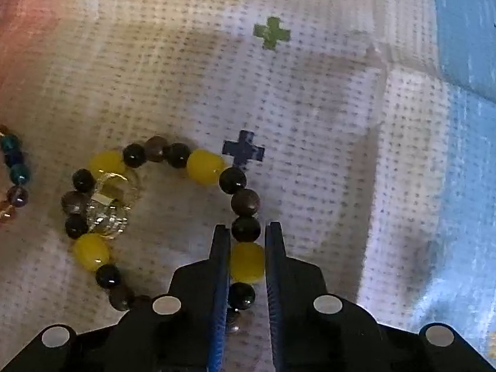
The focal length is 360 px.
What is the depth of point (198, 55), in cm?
15.4
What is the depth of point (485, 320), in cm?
11.9
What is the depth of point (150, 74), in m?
0.151
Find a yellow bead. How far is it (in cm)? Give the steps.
Location: (245, 269)
Endpoints: (246, 242), (246, 283)
Size in the image = 283 - 242 = 41 px
Actual size: about 1.4 cm
Depth = focal length * actual size / size in the image = 360 * 1.4 / 41 = 12.3 cm
